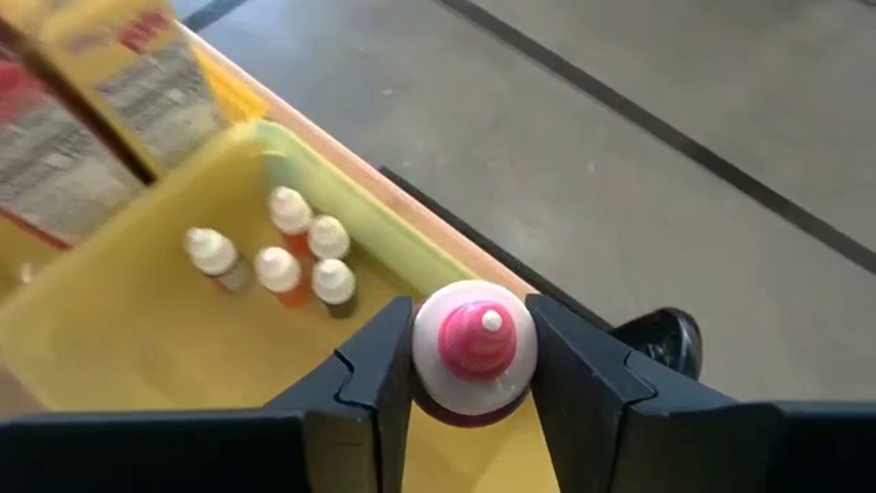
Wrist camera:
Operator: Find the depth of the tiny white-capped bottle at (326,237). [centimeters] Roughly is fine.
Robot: 19
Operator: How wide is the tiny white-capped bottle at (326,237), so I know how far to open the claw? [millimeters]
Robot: 18
